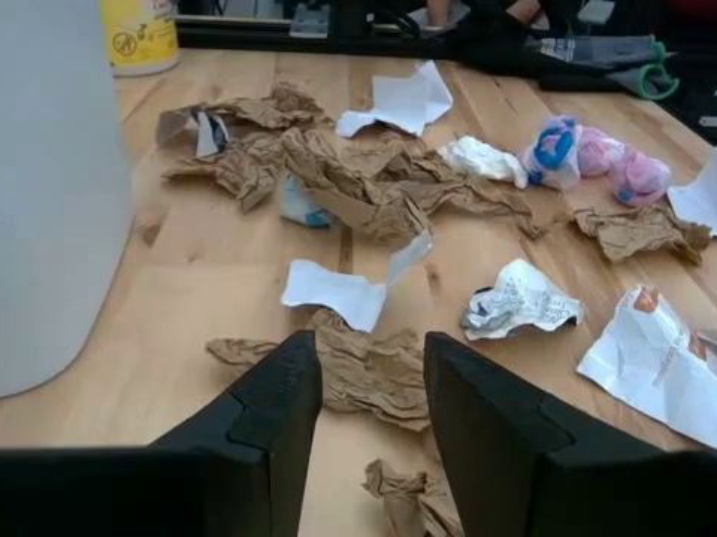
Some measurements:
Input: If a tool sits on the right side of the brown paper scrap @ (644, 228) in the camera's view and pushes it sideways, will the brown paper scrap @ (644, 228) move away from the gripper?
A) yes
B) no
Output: B
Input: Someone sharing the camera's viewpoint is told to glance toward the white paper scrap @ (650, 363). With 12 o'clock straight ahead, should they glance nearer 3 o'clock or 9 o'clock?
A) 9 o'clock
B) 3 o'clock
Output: B
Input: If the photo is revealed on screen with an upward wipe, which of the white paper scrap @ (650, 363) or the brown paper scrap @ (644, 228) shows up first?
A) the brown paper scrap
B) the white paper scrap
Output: B
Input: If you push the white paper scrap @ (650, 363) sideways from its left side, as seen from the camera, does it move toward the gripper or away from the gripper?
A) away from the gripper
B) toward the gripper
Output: A
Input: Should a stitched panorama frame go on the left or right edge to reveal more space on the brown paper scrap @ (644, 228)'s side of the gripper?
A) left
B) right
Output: B
